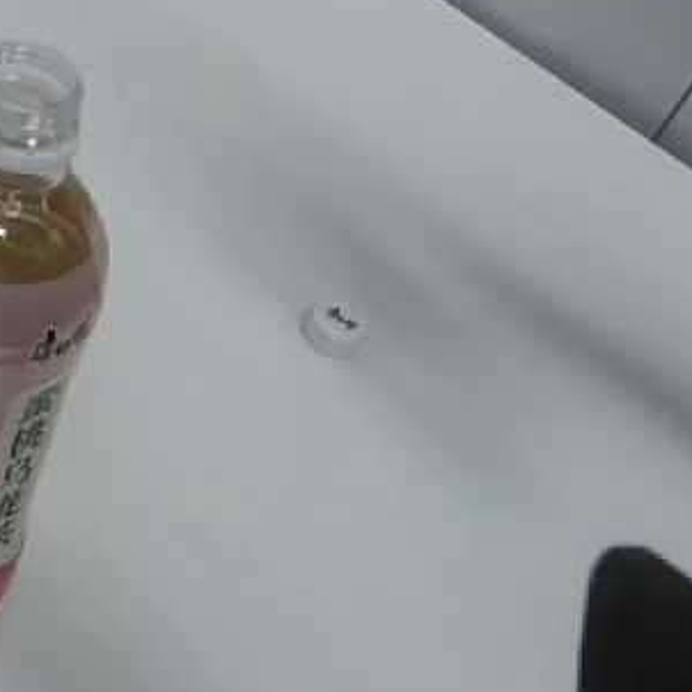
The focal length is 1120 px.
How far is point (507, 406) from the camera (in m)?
0.547
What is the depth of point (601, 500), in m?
0.519
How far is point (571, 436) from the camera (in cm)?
54.5
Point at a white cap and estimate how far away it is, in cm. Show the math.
Pixel: (333, 326)
Edge pixels: (307, 310), (358, 344)
Size in the image = sqrt((358 - 307)^2 + (344 - 310)^2) = 61 px
Actual size: about 3.0 cm
Depth = focal length * actual size / size in the image = 1120 * 3.0 / 61 = 55.1 cm
